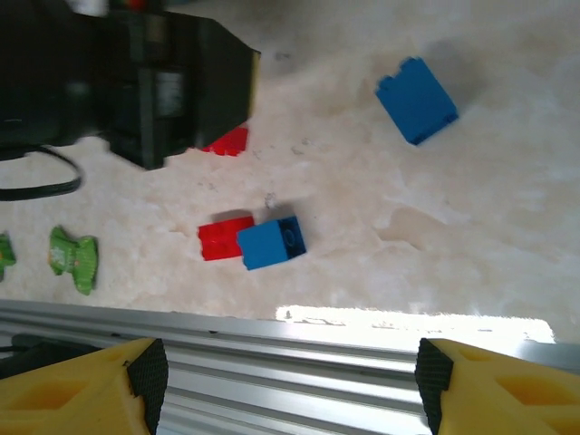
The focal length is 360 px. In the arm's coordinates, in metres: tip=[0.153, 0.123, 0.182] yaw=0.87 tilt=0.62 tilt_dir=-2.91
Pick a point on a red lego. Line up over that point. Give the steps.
Red lego: at (218, 240)
Going straight down, the gripper lands at: (418, 251)
Error right in the picture ~ -0.158 m
Error up in the picture ~ 0.000 m
Picture right, in the arm's axes = (cos(yaw), sin(yaw)) = (cos(0.87), sin(0.87)) = (0.645, 0.764)
Picture up, in the arm's axes = (-sin(yaw), cos(yaw)) = (-0.764, 0.645)
Move = error right * picture right + error up * picture up = -0.158 * (0.645, 0.764) + 0.000 * (-0.764, 0.645) = (-0.102, -0.121) m
Target = tip + move = (0.153, 0.123) + (-0.102, -0.121) = (0.051, 0.002) m
Distance to move = sqrt((-0.102)**2 + (-0.121)**2) = 0.158 m
Lined up before the move (within 0.02 m)? 0.158 >= 0.02, so no
